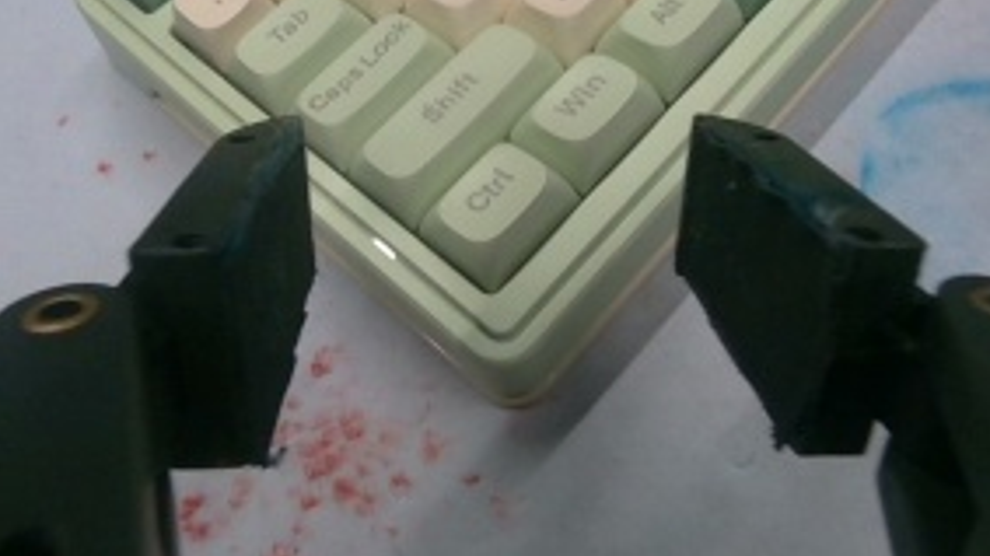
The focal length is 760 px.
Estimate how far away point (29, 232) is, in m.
0.181
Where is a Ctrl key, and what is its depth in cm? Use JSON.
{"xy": [505, 201], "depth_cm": 12.3}
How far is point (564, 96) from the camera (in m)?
0.131
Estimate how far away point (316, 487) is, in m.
0.137
